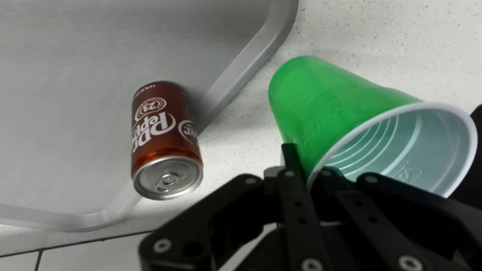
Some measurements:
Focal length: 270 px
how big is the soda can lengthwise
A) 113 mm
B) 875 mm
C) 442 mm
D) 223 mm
A)

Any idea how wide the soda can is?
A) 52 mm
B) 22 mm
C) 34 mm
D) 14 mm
A)

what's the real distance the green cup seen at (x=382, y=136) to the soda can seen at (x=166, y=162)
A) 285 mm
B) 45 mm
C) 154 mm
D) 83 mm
C)

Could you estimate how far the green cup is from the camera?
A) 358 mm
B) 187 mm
B)

